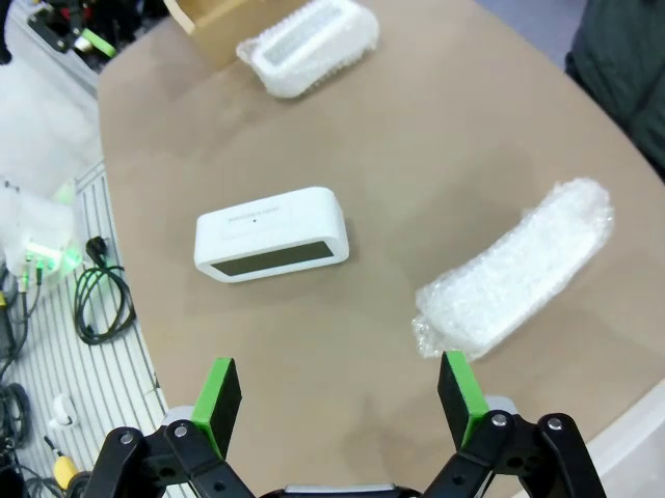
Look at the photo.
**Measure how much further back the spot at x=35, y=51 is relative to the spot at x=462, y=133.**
Along the optical axis, the spot at x=35, y=51 is offset behind the spot at x=462, y=133 by 732 millimeters.

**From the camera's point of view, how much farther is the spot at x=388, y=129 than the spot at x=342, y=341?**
The depth gap between the spot at x=342, y=341 and the farther spot at x=388, y=129 is 58 millimeters.

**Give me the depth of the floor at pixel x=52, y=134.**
The floor at pixel x=52, y=134 lies at roughly 1365 millimeters from the camera.

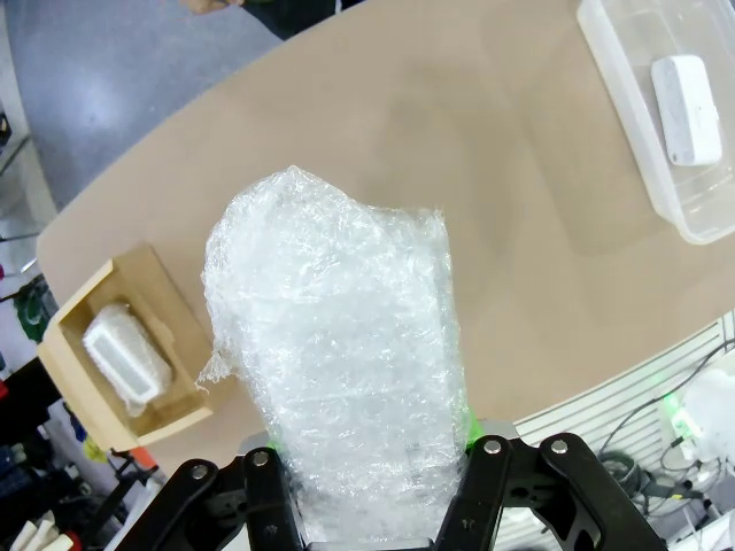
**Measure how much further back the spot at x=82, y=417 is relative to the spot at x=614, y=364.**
Along the optical axis, the spot at x=82, y=417 is offset behind the spot at x=614, y=364 by 95 millimeters.

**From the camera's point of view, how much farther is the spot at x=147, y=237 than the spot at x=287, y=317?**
The depth gap between the spot at x=287, y=317 and the farther spot at x=147, y=237 is 444 millimeters.

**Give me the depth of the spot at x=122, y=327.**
The spot at x=122, y=327 lies at roughly 530 millimeters from the camera.

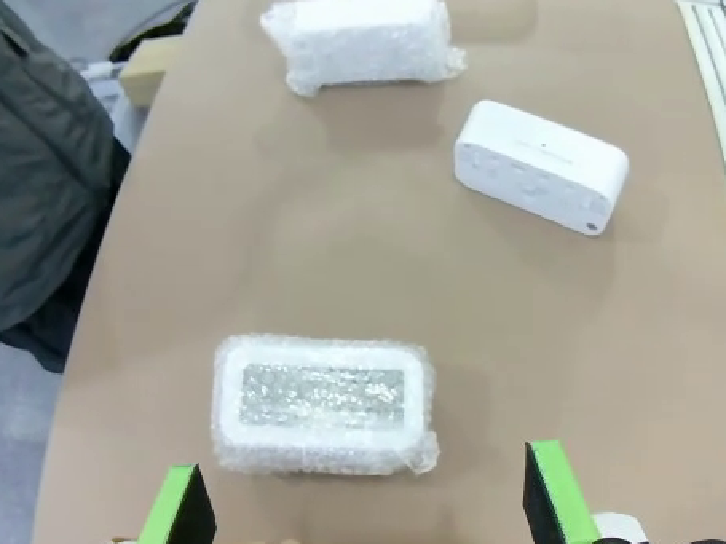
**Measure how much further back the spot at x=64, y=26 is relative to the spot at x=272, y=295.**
Along the optical axis, the spot at x=64, y=26 is offset behind the spot at x=272, y=295 by 1761 millimeters.

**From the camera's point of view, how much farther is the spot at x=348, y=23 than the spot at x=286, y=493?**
The depth gap between the spot at x=286, y=493 and the farther spot at x=348, y=23 is 93 millimeters.

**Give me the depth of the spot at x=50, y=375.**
The spot at x=50, y=375 lies at roughly 1472 millimeters from the camera.

